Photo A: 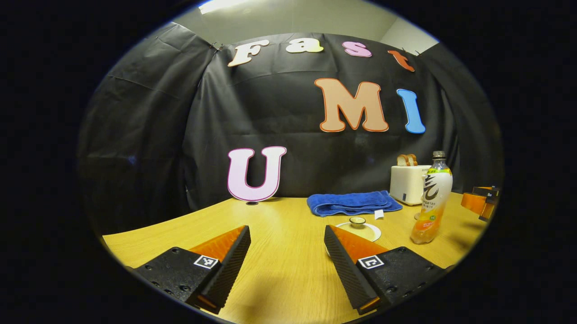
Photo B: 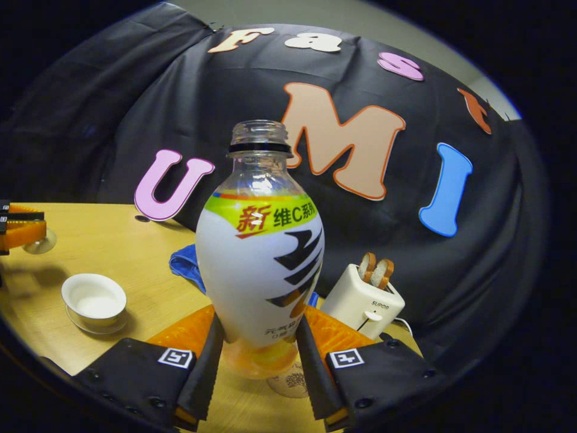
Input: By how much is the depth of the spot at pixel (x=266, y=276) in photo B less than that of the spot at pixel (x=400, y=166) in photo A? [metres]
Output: 0.483 m
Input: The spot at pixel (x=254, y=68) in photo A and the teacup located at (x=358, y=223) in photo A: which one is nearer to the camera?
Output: the teacup located at (x=358, y=223) in photo A
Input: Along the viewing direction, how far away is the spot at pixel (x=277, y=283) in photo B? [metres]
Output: 0.068 m
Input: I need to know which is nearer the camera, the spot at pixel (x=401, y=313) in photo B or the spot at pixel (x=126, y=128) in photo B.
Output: the spot at pixel (x=401, y=313) in photo B
